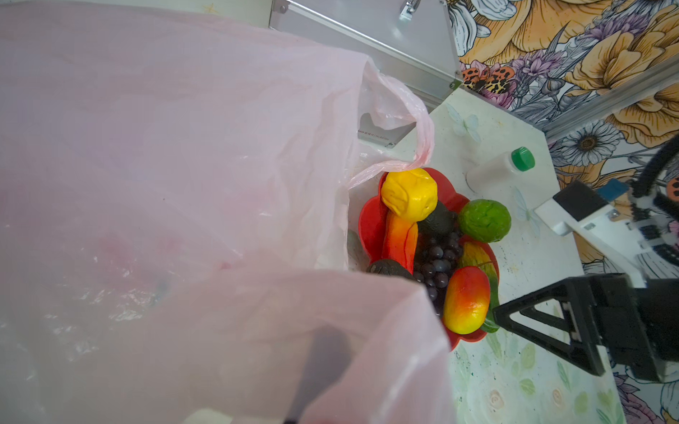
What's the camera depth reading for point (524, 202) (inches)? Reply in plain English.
23.2 inches.
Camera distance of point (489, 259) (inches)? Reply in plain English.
It's roughly 15.3 inches from the lens.
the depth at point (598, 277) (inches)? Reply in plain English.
I'd estimate 8.3 inches.
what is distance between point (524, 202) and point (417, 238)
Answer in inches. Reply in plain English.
Best guess: 14.5 inches.
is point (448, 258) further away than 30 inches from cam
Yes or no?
no
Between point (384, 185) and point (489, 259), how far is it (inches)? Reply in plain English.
Best guess: 7.9 inches.
